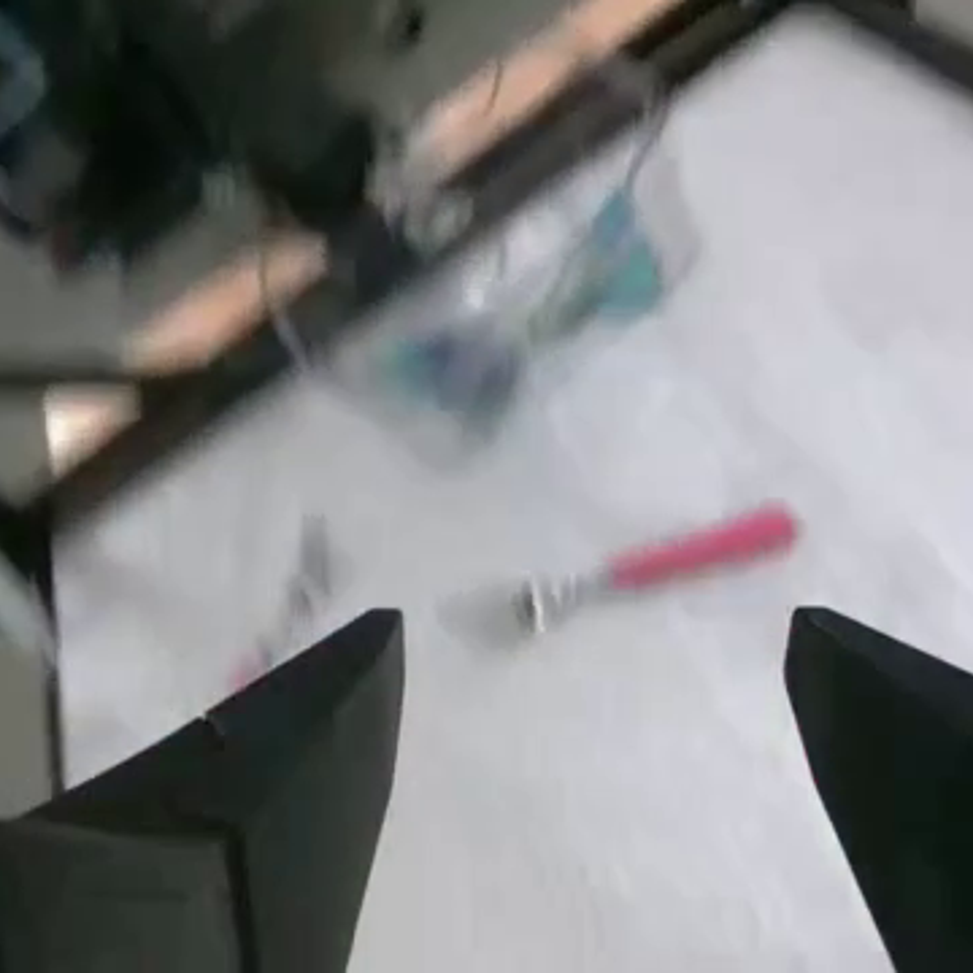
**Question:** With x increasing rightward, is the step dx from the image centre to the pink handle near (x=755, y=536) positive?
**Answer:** yes

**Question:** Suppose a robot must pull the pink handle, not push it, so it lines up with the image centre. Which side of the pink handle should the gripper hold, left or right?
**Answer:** left

